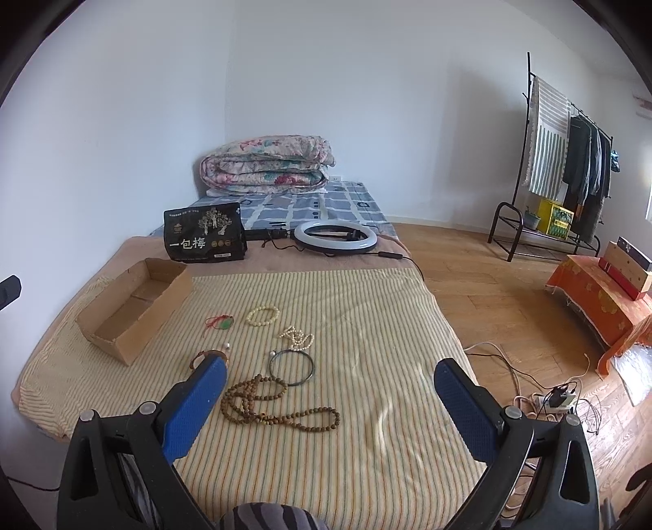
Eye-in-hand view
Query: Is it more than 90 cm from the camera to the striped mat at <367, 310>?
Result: no
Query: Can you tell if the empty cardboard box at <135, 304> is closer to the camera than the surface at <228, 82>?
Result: yes
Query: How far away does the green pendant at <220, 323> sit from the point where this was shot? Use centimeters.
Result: The green pendant at <220, 323> sits about 44.0 cm away.
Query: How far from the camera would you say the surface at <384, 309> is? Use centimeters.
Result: 49.7 cm from the camera.
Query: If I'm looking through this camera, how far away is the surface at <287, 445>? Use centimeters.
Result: The surface at <287, 445> sits about 26.4 cm away.
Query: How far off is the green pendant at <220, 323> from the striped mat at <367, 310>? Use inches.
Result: About 11.3 in, straight-line.
